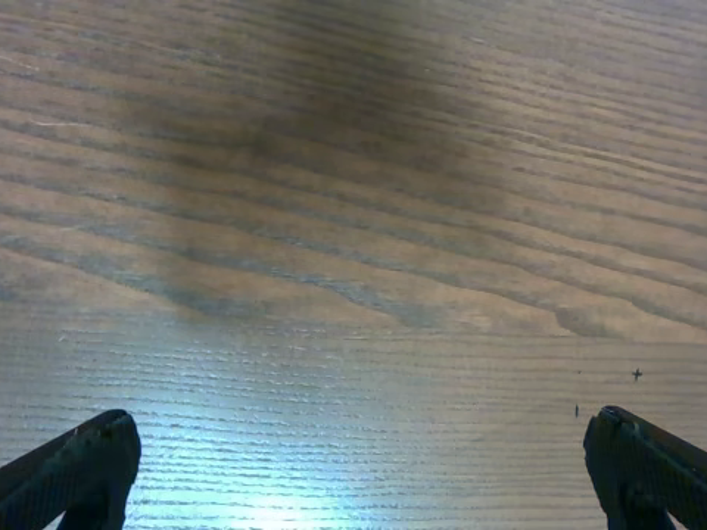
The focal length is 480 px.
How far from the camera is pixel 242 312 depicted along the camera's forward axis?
0.199 m

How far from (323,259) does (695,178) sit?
203 mm

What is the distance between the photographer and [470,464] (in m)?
0.216

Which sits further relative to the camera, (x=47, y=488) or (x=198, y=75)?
(x=198, y=75)

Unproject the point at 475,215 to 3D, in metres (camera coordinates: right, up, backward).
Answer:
(0.056, 0.023, -0.221)

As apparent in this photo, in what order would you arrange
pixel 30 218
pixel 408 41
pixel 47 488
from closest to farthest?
pixel 47 488, pixel 30 218, pixel 408 41

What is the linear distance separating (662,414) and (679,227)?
0.318 ft

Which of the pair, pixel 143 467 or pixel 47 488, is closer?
pixel 47 488

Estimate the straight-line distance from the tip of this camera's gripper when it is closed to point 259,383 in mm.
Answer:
113

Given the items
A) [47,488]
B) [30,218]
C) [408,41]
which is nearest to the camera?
[47,488]

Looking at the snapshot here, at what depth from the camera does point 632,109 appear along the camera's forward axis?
24.0 cm

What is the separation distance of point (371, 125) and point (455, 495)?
0.559 ft

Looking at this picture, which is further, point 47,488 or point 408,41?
point 408,41

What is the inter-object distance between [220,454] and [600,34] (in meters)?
0.268

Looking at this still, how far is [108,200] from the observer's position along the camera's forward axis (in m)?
0.190

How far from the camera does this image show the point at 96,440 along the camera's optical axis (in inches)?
3.22

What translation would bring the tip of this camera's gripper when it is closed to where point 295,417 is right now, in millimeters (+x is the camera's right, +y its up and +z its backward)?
(-26, -30, -106)

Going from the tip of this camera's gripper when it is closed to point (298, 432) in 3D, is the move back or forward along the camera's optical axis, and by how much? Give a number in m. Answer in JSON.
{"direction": "forward", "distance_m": 0.106}

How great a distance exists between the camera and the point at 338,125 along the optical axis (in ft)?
0.688

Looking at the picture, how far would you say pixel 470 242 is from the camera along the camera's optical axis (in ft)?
0.721

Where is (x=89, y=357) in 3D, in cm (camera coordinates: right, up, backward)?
(-10.3, -3.6, -18.7)

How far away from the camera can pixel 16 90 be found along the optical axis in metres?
0.185

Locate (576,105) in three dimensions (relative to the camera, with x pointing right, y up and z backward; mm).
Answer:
(111, 79, -234)

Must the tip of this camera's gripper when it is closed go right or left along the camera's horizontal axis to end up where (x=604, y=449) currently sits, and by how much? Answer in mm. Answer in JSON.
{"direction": "right", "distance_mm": 46}

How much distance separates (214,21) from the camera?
7.89 inches

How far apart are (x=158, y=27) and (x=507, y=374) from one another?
0.214m

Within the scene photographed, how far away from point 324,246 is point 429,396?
0.082 meters
